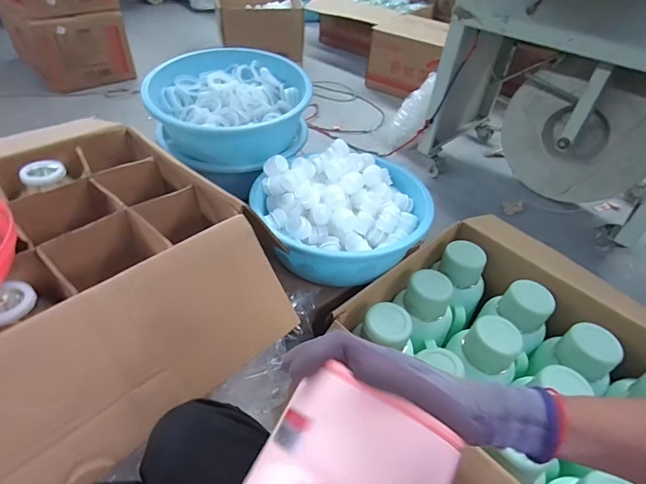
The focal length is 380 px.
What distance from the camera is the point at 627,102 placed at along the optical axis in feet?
3.516

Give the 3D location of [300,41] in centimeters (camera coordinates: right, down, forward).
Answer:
(-12.4, -108.7, 205.6)

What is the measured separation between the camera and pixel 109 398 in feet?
1.343

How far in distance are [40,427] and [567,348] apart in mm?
785

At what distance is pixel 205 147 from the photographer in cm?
86.7

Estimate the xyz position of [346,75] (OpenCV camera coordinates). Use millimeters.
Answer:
(135, -963, 2193)

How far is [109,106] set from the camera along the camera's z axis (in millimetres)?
1706

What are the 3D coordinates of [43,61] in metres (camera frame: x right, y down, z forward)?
(-1.247, -0.805, 1.696)

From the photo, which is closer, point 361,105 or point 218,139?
point 218,139

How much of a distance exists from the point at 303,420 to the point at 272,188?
1.917ft

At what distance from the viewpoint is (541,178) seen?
140.6cm

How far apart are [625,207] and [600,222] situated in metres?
0.321

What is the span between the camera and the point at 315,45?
2451 millimetres

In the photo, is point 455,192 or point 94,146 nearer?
point 94,146

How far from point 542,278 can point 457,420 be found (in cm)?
65.4

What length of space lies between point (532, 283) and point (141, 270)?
2.273 feet

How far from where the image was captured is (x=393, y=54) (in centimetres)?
186.6

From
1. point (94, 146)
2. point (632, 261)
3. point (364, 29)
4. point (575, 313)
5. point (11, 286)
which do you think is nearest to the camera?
point (11, 286)

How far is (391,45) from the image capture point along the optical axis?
1.860 meters

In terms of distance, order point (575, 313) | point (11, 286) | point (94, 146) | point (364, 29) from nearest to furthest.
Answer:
point (11, 286) → point (94, 146) → point (575, 313) → point (364, 29)

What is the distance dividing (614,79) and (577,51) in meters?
0.133

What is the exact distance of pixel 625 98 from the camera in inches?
41.98
